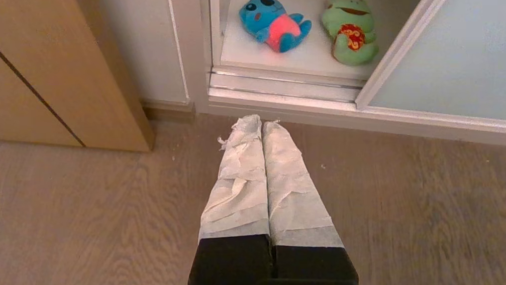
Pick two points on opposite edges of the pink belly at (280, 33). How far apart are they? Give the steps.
Actual span ≈ 8.3 cm
Edges: (268, 44), (294, 21)
Span in pixels = √((294 − 268)² + (44 − 21)²) = 35 px
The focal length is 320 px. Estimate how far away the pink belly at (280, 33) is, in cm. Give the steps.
Distance = focal length × actual span / span in pixels = 320 × 8.3 / 35 = 75.9 cm
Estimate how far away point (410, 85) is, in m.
0.686
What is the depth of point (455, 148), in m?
0.826
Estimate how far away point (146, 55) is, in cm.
63.5
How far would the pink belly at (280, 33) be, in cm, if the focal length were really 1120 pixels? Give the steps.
Distance = focal length × actual span / span in pixels = 1120 × 8.3 / 35 = 265.6 cm
